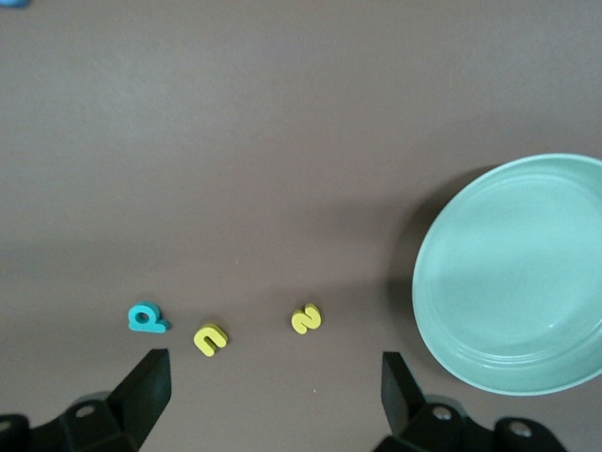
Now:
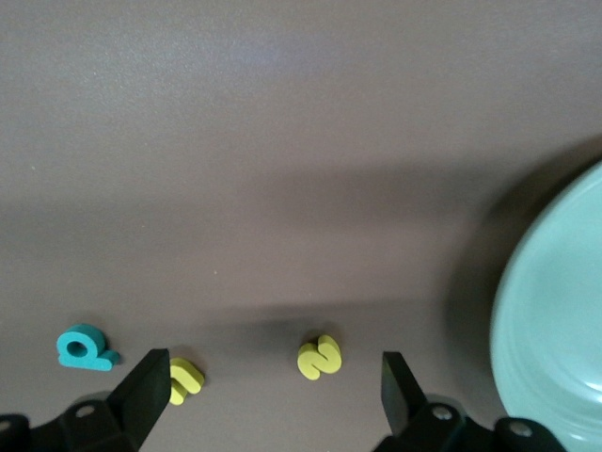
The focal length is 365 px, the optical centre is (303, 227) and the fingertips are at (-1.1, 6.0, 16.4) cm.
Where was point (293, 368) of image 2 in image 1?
[289, 326]
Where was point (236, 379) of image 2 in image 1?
[249, 336]
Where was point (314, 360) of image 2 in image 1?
[302, 319]
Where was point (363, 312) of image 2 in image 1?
[334, 286]
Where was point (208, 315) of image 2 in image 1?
[230, 293]
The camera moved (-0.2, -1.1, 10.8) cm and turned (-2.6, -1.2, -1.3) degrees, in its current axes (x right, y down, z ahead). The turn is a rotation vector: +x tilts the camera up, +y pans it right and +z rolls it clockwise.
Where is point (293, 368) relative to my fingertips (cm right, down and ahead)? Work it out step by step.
In image 1: (289, 326)
Lens distortion: small
With the camera's turn undone = (289, 326) rotated by (2.6, 1.2, 1.3) degrees = (295, 308)
Parallax in y = 308 - 368 = -60 px
Pixels from centre = 308 - 227 = 81 px
Depth = (focal length * move down - pixels from centre * move ahead) / parallax = (365 * (-1.1) - 81 * 10.8) / (-60) = (-401.5 - 874.8) / (-60) = -1276.3 / (-60) = 21.3 cm
Right of the camera = (x - centre x) * depth / focal length = (293 - 303) * 21.3 / 365 = -0.6 cm
Down from the camera = (y - centre y) * depth / focal length = (368 - 227) * 21.3 / 365 = 8.2 cm
From the fingertips = (right, down, depth) - fingertips = (-0.6, 8.2, 21.3) - (-1.1, 6.0, 16.4) = (0.5, 2.2, 4.9) cm
Between the fingers? no
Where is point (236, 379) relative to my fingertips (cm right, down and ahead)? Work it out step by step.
In image 1: (249, 336)
Lens distortion: small
With the camera's turn undone = (249, 336) rotated by (2.6, 1.2, 1.3) degrees = (255, 317)
Parallax in y = 317 - 379 = -62 px
Pixels from centre = 317 - 227 = 90 px
Depth = (focal length * move down - pixels from centre * move ahead) / parallax = (365 * (-1.1) - 90 * 10.8) / (-62) = (-401.5 - 972) / (-62) = -1373.5 / (-62) = 22.2 cm
Right of the camera = (x - centre x) * depth / focal length = (236 - 303) * 22.2 / 365 = -4.1 cm
Down from the camera = (y - centre y) * depth / focal length = (379 - 227) * 22.2 / 365 = 9.2 cm
From the fingertips = (right, down, depth) - fingertips = (-4.1, 9.2, 22.2) - (-1.1, 6.0, 16.4) = (-3.0, 3.2, 5.8) cm
Between the fingers? no
